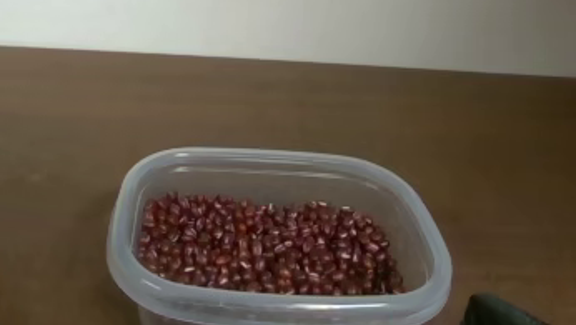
As far as I can tell, the surface at (228, 15) is 59.2 centimeters from the camera.
As far as I can tell, the surface at (347, 54) is 64.1 centimeters from the camera.
As far as I can tell, the surface at (22, 274) is 30.9 centimeters from the camera.
As far as I can tell, the surface at (19, 105) is 46.8 centimeters from the camera.
As far as I can tell, the surface at (87, 227) is 35.2 centimeters from the camera.
As far as I can tell, the surface at (521, 287) is 37.5 centimeters from the camera.
